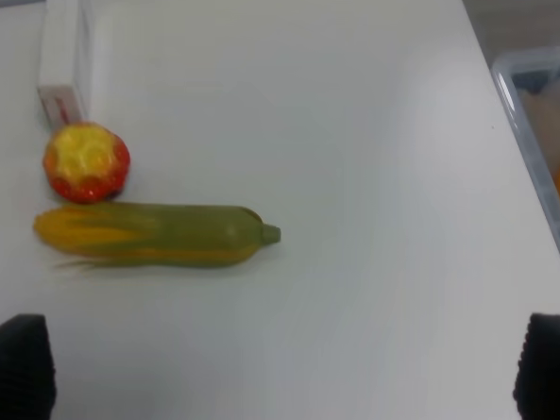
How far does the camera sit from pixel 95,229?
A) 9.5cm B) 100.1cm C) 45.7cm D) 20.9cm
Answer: C)
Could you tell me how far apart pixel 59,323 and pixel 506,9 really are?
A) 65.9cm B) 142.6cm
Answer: A)
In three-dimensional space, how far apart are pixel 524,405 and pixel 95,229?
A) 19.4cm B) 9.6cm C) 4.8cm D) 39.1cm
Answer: D)
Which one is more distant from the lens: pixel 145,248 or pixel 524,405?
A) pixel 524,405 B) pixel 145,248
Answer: B)
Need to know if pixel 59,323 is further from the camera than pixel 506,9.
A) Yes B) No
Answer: B)
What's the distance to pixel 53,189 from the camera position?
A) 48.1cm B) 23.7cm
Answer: A)
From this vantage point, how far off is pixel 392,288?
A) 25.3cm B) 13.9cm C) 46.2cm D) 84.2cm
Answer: C)
